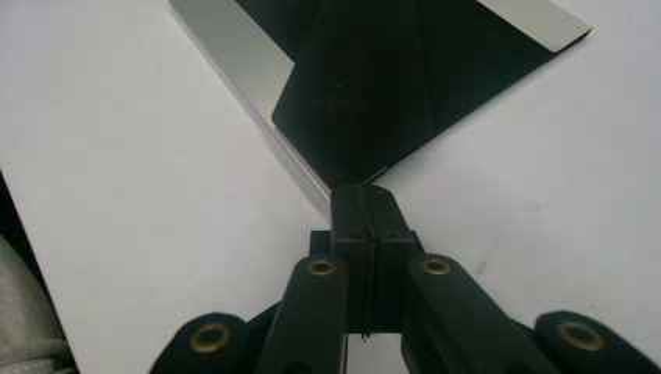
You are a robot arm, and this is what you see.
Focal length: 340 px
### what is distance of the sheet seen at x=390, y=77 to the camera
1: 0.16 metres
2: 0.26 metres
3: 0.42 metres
1

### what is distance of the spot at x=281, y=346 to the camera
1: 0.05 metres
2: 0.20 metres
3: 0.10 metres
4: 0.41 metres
1

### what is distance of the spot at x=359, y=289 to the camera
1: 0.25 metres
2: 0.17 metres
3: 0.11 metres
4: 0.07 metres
4

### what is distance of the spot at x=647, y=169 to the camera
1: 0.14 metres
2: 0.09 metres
1

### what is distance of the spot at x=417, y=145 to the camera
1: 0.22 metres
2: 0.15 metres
2

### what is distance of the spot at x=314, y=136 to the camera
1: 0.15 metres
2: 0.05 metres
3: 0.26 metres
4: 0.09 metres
1

